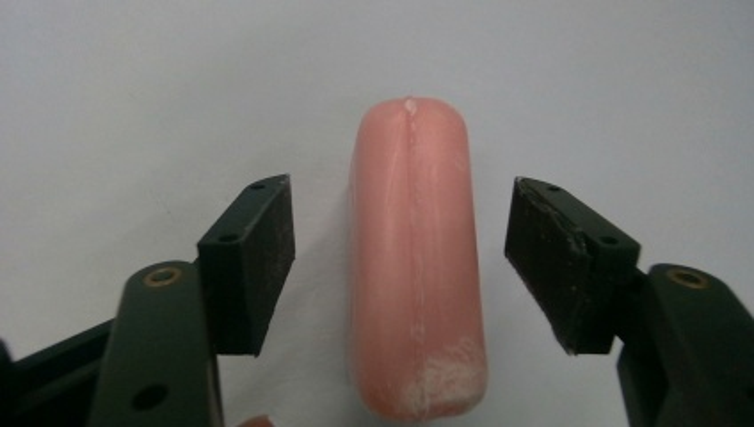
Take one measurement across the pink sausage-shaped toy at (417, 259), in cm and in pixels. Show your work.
Actual size ~ 2.8 cm
Edges: (353, 260), (476, 259)
Size in pixels = sqrt((476 - 353)**2 + (260 - 259)**2) = 123 px
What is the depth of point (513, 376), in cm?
13.1
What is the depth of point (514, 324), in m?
0.136
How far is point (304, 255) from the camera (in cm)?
13.4
